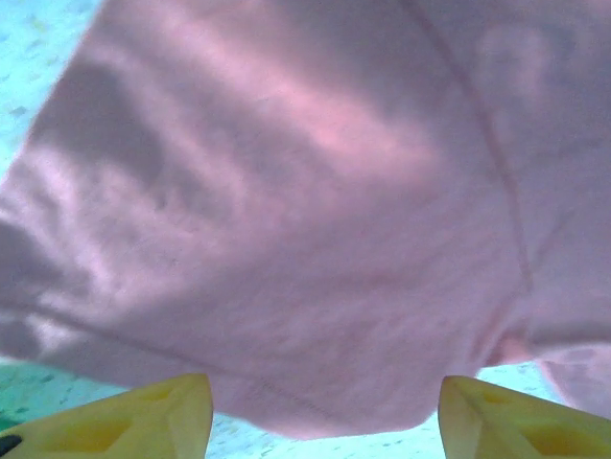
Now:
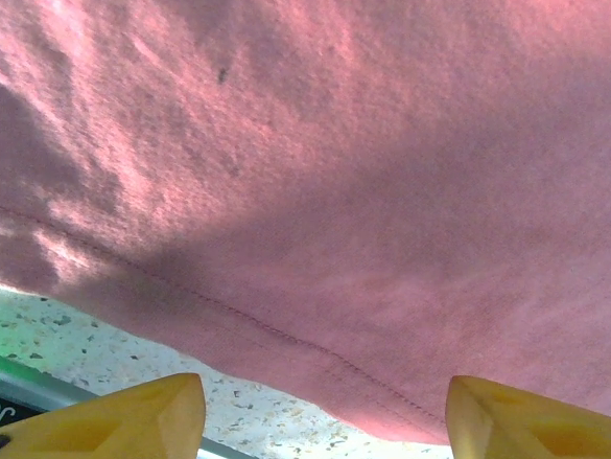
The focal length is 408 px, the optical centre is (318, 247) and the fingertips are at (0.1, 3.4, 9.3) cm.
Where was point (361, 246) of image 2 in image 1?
[261, 301]
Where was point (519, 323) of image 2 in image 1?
[377, 339]
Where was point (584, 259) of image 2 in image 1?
[410, 292]
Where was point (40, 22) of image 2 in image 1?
[43, 185]
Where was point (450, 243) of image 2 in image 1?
[321, 291]
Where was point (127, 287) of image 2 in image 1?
[97, 346]
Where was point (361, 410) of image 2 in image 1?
[279, 418]
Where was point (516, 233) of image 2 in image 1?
[364, 280]
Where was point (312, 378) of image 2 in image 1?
[240, 399]
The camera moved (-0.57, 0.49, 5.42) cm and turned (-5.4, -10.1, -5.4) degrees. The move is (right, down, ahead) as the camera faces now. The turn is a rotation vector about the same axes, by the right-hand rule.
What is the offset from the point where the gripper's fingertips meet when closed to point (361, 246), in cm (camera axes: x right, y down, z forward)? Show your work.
In image 1: (261, 301)
Lens distortion: small
Without the rotation = (261, 301) rotated by (5.4, 10.1, 5.4) degrees = (330, 260)
Disparity in x = 330 - 361 = -31 px
Pixels from centre = 330 - 318 = 12 px
Depth = (focal length · move right - pixels from centre · move ahead) / disparity = (408 · (-0.57) - 12 · 5.42) / (-31) = (-232.56 - 65.04) / (-31) = -297.6 / (-31) = 9.6 cm
Right of the camera = (x - centre x) · depth / focal length = (361 - 318) · 9.6 / 408 = 1.0 cm
Down from the camera = (y - centre y) · depth / focal length = (246 - 247) · 9.6 / 408 = 0.0 cm
From the fingertips = (right, down, depth) - fingertips = (1.0, 0.0, 9.6) - (0.1, 3.4, 9.3) = (0.9, -3.4, 0.3) cm
Between the fingers? no
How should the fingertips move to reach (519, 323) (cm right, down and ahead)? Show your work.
In image 1: (377, 339)
Lens distortion: small
Without the rotation = (377, 339) rotated by (5.4, 10.1, 5.4) degrees = (444, 311)
Disparity in x = 444 - 519 = -75 px
Pixels from centre = 444 - 318 = 126 px
Depth = (focal length · move right - pixels from centre · move ahead) / disparity = (408 · (-0.57) - 126 · 5.42) / (-75) = (-232.56 - 682.92) / (-75) = -915.48 / (-75) = 12.2 cm
Right of the camera = (x - centre x) · depth / focal length = (519 - 318) · 12.2 / 408 = 6.0 cm
Down from the camera = (y - centre y) · depth / focal length = (323 - 247) · 12.2 / 408 = 2.3 cm
From the fingertips = (right, down, depth) - fingertips = (6.0, 2.3, 12.2) - (0.1, 3.4, 9.3) = (5.9, -1.1, 2.9) cm
Between the fingers? no
